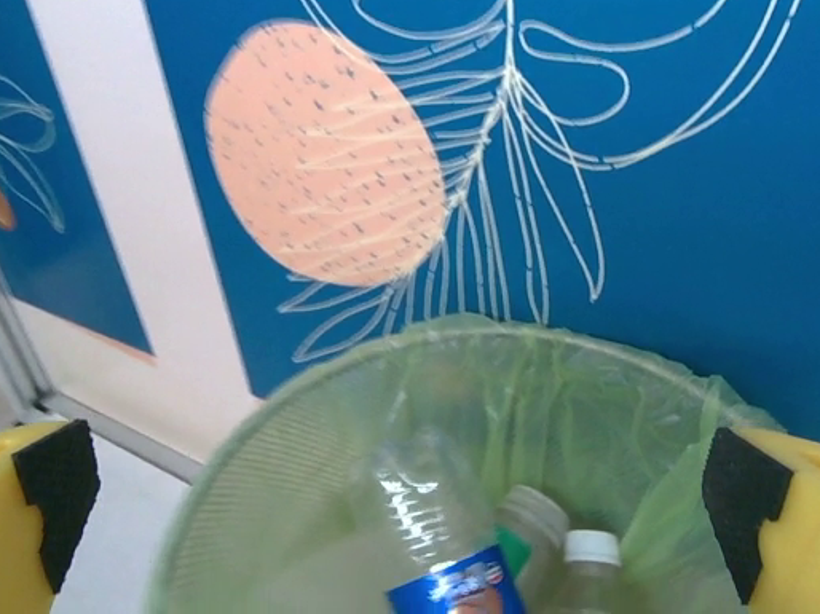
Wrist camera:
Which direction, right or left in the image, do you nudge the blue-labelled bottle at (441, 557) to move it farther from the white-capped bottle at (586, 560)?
left
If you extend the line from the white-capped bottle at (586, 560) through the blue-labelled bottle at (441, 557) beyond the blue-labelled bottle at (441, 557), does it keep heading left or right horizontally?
left
